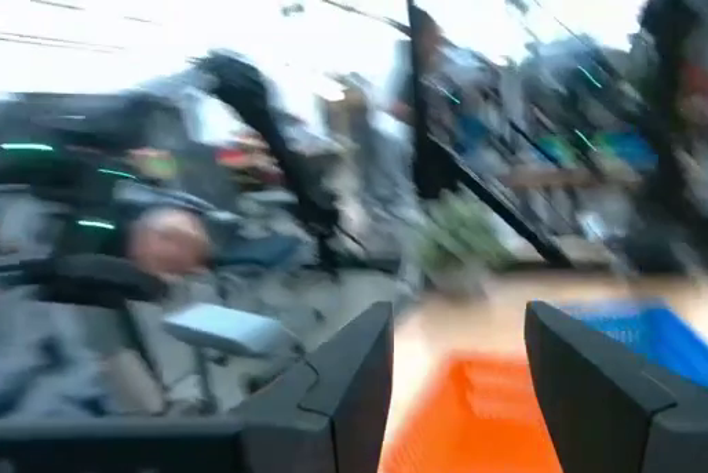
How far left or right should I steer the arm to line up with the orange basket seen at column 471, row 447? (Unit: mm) Around 28 mm right.
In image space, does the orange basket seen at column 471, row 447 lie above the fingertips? No.
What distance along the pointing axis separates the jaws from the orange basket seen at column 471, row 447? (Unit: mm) About 170 mm.
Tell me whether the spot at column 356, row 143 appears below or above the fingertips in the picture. The spot at column 356, row 143 appears above the fingertips in the picture.
